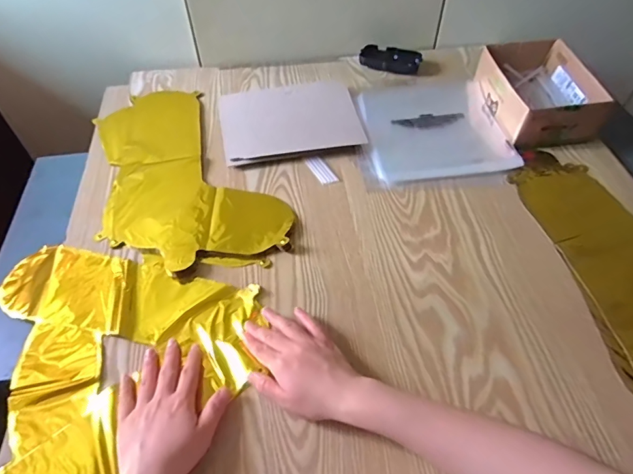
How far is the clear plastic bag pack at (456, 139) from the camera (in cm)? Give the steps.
Endpoints: (372, 166), (516, 149)
True span ≈ 23.3 cm
Span in pixels = √((516 - 372)² + (166 - 149)²) = 145 px
Focal length ≈ 430 px
Distance from the camera = focal length × true span / span in pixels = 430 × 23.3 / 145 = 69.1 cm
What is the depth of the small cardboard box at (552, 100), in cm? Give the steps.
Endpoints: (483, 100), (615, 101)
True span ≈ 21.5 cm
Span in pixels = √((615 - 483)² + (101 - 100)²) = 132 px
Distance from the camera = focal length × true span / span in pixels = 430 × 21.5 / 132 = 70.0 cm
